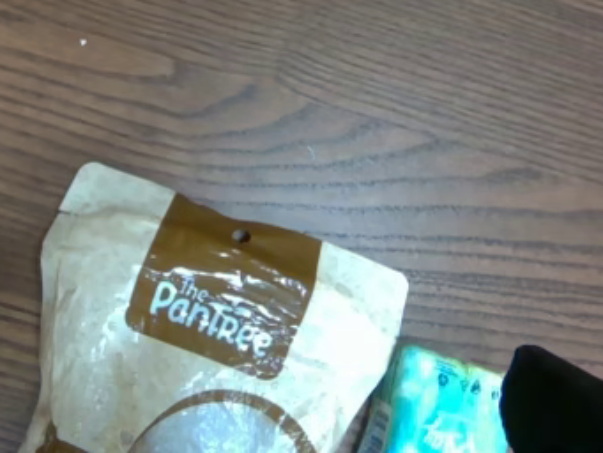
Query: Trimming a strip off just one side edge, which side, right or left, would you crop to cut out the brown Pantree pouch but keep the small teal packet located at (432, 443)?
Result: left
Query: Suppose I flip the picture like a mirror. Where does the small teal packet located at (432, 443) land relative to the brown Pantree pouch: left or right?
Result: left
Query: If detections are sorted by top-left-origin y in descending order, which comes first, the small teal packet located at (432, 443) or the brown Pantree pouch?
Result: the small teal packet
